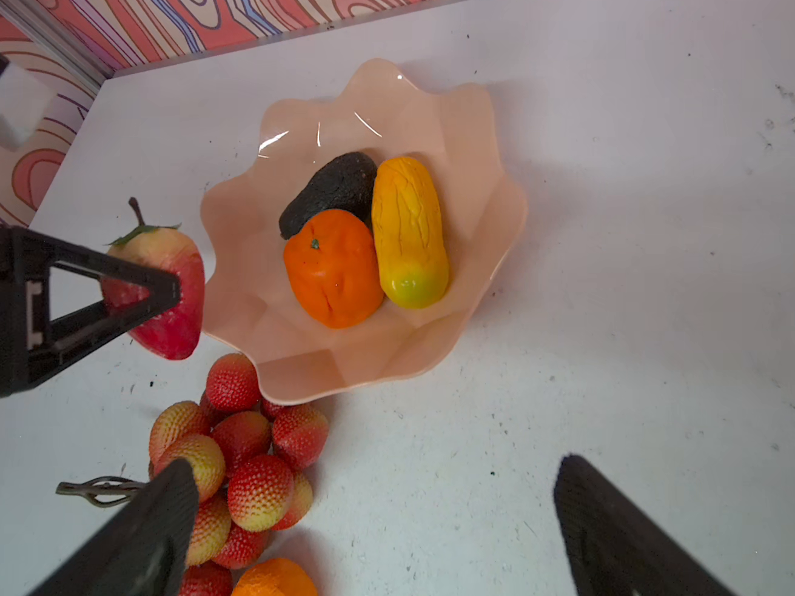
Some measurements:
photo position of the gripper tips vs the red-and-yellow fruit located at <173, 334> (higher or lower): lower
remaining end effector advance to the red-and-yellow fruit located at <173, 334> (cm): 14
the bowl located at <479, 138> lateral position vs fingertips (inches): right 3
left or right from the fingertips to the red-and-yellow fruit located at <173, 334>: left
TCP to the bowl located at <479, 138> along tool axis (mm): 232
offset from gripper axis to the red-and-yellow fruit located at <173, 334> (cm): left 12; down 7
